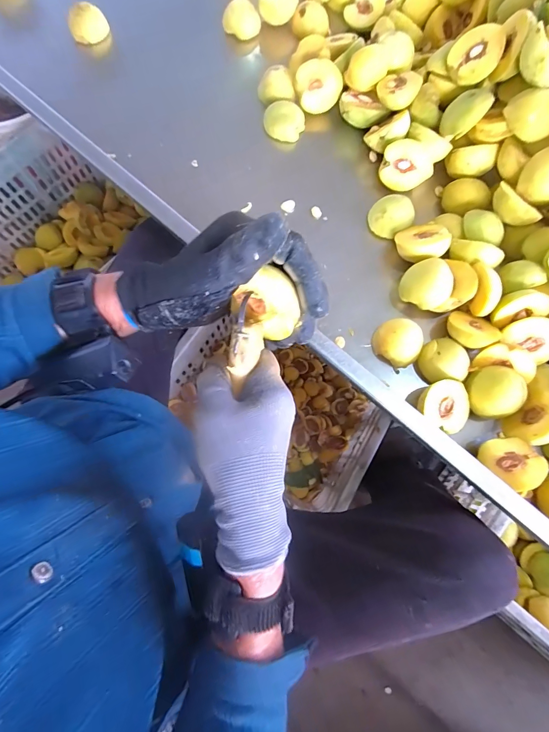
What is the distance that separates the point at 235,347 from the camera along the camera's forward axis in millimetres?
246

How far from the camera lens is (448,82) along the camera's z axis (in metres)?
0.477

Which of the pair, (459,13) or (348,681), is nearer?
(459,13)

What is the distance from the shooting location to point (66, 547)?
22.5cm

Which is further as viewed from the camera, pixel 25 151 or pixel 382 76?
pixel 25 151

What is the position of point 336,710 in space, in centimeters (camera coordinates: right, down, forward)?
(12.1, 67.3, 67.7)

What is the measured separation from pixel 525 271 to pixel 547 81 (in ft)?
0.718

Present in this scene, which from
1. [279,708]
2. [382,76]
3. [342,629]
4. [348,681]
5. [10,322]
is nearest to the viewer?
[279,708]

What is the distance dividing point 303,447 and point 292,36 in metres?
0.706

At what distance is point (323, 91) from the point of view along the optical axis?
521 millimetres

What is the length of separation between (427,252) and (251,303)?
0.977 ft

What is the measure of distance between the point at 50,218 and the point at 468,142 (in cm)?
87.8

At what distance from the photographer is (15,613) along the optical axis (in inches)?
7.19

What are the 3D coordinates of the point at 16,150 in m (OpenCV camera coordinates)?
(-0.509, -0.425, 0.684)

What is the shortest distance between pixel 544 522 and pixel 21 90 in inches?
33.21

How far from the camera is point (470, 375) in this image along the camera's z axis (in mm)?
417

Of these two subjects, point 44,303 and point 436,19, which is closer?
point 44,303

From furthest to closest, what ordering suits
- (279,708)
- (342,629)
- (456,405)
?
(456,405)
(342,629)
(279,708)

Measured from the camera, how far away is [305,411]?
635 millimetres

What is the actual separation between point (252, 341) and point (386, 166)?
404 mm

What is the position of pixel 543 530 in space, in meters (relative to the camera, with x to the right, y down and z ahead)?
(0.270, 0.165, 0.348)

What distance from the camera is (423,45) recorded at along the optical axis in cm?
55.0

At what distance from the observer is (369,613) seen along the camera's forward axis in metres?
0.325
